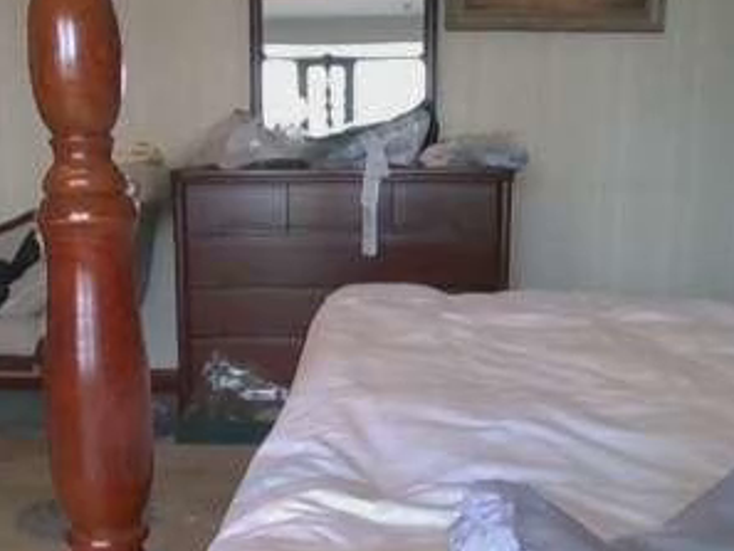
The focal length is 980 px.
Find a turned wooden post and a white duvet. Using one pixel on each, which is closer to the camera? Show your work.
Turned wooden post: pixel (100, 386), depth ~ 86.0 cm
White duvet: pixel (604, 403), depth ~ 97.6 cm
Comparison: 86.0 < 97.6
Closer: turned wooden post
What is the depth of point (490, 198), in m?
3.318
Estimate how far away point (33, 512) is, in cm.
256.2
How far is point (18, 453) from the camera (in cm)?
311.6
